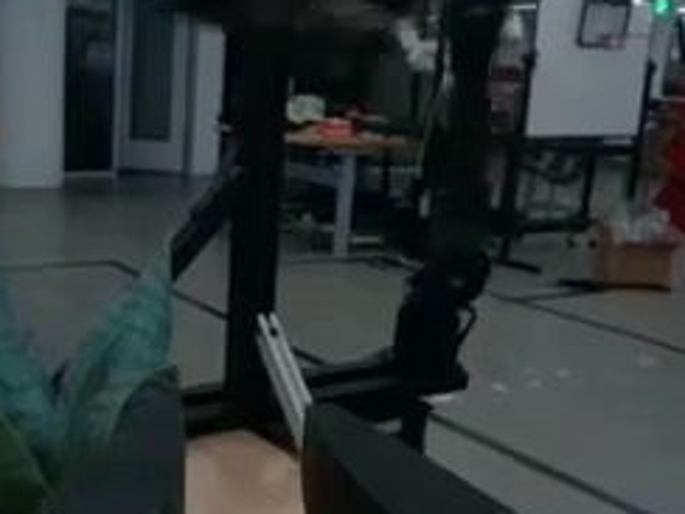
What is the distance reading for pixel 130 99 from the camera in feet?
18.603

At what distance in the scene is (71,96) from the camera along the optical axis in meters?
5.540

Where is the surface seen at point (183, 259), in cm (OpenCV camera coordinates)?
(-13.6, 0.2, 76.5)

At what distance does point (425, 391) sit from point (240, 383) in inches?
9.13

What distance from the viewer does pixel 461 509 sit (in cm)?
7.9

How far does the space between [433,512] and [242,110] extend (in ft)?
2.379

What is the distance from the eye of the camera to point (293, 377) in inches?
31.42

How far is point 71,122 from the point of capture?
5.567m

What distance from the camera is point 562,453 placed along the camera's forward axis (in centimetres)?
298.2

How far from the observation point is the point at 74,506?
0.073 metres

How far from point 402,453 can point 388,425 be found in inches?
33.98

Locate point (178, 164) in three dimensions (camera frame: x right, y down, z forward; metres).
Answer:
(-1.077, -0.603, 5.863)

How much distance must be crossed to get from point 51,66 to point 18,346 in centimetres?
543.8

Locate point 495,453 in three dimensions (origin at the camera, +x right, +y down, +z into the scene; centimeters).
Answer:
(45.4, 60.8, 291.9)

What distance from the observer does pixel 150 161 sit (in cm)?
578.7

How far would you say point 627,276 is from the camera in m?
5.153
